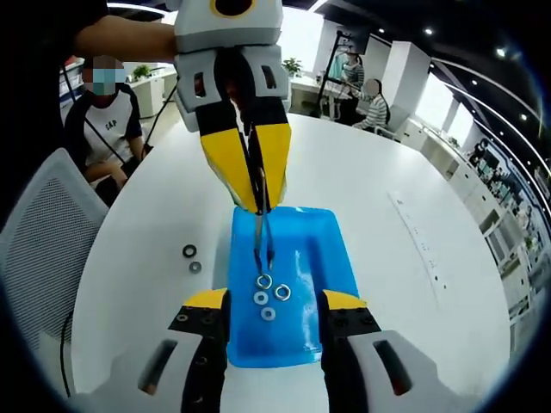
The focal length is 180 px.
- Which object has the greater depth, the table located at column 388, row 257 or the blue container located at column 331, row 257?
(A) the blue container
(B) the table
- B
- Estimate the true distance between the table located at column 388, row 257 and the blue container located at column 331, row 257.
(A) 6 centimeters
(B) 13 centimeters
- B
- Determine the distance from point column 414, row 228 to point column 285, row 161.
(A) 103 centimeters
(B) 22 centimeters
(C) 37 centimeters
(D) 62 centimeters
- C
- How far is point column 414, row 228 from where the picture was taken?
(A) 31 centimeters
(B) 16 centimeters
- A
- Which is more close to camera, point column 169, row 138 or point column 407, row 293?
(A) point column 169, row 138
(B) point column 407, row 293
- B
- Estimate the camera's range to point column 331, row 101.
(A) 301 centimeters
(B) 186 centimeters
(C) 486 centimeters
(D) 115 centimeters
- B
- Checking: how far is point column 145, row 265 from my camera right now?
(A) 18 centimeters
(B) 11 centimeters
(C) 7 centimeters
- A
